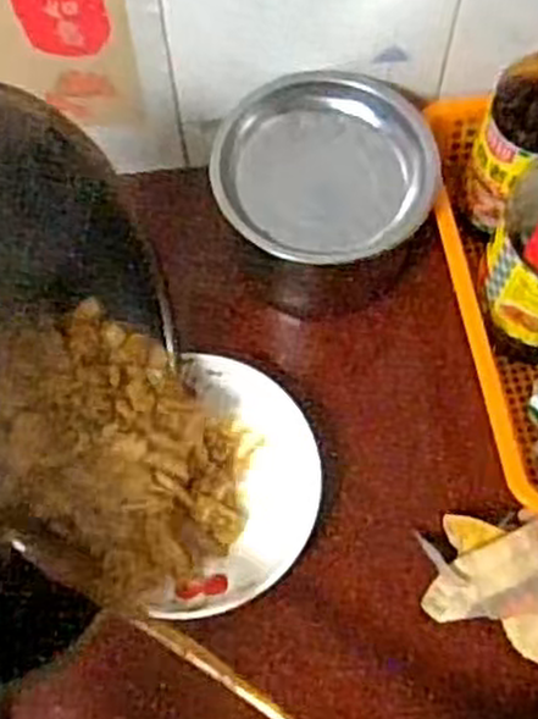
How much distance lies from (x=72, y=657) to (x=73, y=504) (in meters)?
0.10

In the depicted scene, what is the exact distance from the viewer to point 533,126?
602mm

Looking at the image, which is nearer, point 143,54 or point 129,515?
point 129,515

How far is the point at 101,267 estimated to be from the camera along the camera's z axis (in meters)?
0.61

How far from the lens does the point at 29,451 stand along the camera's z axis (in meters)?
0.59

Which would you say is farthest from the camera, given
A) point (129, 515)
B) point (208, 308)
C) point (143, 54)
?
point (208, 308)

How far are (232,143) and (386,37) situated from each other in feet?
0.44

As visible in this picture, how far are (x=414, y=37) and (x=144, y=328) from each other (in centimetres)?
27.9

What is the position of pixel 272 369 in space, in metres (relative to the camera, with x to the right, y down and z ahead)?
(0.003, 0.008, 0.742)

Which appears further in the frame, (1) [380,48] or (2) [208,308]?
(2) [208,308]

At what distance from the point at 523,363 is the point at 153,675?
0.34 m

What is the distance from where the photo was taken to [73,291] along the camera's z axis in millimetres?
615

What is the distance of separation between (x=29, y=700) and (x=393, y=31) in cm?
51.0

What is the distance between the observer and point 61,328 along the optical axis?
0.62 meters

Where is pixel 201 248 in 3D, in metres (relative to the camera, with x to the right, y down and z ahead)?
(-0.052, -0.087, 0.734)

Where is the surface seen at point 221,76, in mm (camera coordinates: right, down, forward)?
(-34, -204, 680)

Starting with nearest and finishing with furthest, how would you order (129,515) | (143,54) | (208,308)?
(129,515)
(143,54)
(208,308)

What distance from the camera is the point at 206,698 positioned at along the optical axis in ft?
1.99

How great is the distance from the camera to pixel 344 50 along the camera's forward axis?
67.1cm

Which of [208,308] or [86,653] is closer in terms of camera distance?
[86,653]

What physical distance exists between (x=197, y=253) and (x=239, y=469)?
180 mm

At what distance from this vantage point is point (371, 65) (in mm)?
682

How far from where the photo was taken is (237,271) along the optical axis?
73.8 centimetres
